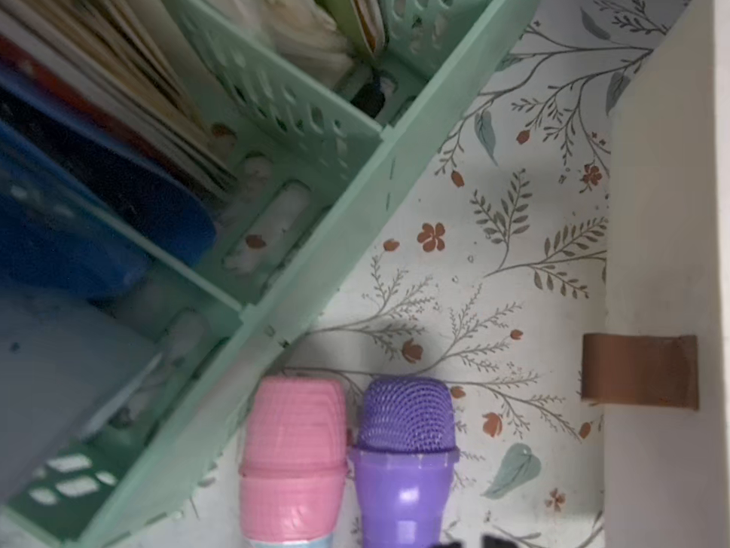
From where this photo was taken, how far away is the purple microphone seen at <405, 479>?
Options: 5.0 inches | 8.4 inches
8.4 inches

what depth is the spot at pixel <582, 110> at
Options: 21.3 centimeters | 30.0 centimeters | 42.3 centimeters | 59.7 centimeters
30.0 centimeters

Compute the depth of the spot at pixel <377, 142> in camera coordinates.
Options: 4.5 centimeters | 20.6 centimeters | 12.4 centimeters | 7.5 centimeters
20.6 centimeters

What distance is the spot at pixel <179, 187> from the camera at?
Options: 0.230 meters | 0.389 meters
0.230 meters

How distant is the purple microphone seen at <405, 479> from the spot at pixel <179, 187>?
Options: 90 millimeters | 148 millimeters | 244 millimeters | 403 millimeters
148 millimeters

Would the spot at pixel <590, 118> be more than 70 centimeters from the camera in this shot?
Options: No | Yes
No

